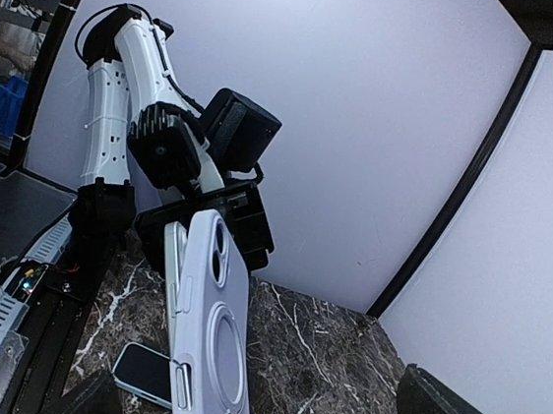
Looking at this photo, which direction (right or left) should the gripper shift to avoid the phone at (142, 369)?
Right

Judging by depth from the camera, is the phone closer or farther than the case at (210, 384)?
Farther

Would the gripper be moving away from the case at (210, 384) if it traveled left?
Nope

